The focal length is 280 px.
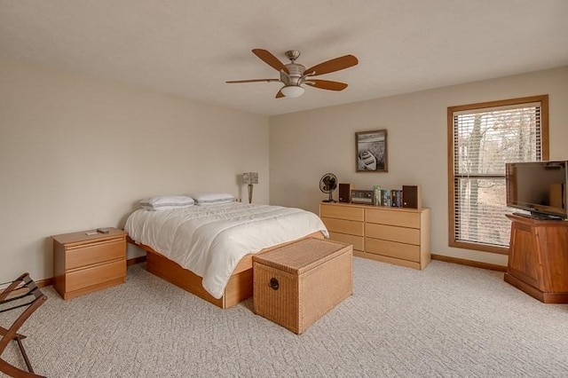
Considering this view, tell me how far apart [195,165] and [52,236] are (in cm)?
210

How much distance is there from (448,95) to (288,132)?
2839 millimetres

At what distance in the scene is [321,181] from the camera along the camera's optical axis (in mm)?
4953

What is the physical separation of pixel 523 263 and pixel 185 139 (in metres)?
4.69

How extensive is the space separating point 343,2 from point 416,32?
83 centimetres

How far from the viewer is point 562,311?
2.50 m

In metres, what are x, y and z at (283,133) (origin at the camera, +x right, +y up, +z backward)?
(-0.01, 1.15, -5.71)

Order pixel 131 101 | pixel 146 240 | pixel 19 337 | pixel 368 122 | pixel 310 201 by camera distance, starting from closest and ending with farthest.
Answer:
pixel 19 337
pixel 146 240
pixel 131 101
pixel 368 122
pixel 310 201

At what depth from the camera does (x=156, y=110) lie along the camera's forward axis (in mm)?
4078

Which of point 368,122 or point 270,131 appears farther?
point 270,131

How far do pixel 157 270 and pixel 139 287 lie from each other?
34 centimetres

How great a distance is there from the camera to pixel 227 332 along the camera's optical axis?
2.19 m

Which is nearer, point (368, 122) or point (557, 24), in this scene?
point (557, 24)

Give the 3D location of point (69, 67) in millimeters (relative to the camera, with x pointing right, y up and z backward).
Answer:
(-2450, 1385, -3146)

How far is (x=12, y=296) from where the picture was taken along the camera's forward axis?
281 centimetres

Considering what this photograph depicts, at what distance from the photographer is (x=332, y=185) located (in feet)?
15.5

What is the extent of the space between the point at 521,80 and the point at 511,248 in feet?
6.66

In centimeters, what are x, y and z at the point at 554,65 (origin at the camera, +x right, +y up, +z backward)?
(302, 139, -308)

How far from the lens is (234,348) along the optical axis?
1991 millimetres

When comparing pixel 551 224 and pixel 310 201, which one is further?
pixel 310 201

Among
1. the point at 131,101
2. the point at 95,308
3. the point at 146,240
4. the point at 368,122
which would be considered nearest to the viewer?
the point at 95,308

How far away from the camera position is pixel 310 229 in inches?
132

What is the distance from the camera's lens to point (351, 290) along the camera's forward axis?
112 inches
